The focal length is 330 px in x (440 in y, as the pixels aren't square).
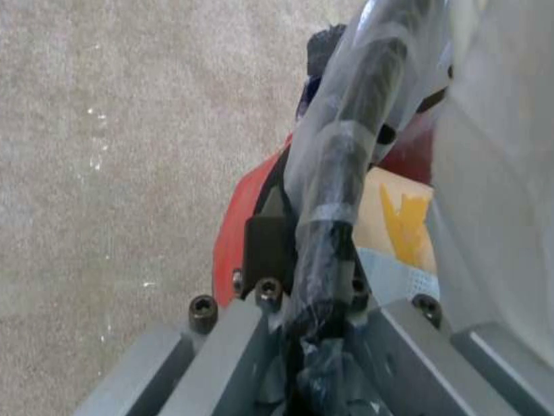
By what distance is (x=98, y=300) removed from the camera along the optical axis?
36.6 cm

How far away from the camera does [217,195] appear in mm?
481

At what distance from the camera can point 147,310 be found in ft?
1.269

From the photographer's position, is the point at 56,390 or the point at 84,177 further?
the point at 84,177

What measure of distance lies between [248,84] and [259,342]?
538 mm

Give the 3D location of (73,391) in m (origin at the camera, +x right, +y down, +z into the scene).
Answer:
(-0.214, 0.144, 0.331)

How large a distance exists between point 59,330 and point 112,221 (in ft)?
0.357

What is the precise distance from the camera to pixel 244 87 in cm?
58.0

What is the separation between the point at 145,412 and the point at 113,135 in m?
0.424

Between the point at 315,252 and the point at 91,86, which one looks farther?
the point at 91,86

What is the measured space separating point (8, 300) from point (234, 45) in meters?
0.456

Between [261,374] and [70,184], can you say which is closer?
[261,374]

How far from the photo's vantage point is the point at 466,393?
0.072 meters

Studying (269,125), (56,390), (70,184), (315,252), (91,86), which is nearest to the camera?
(315,252)

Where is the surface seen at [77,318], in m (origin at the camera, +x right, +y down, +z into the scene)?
(-0.221, 0.091, 0.350)

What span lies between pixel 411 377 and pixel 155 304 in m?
0.364

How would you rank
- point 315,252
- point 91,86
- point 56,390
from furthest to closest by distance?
point 91,86 → point 56,390 → point 315,252

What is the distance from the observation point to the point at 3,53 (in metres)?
0.398

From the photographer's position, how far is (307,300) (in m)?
0.096

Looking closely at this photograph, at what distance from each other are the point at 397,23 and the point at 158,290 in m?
0.364

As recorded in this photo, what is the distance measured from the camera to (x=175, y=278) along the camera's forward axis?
0.415 m

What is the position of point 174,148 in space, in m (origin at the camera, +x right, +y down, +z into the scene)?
(-0.149, -0.065, 0.473)

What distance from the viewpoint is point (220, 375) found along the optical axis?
7.5 cm
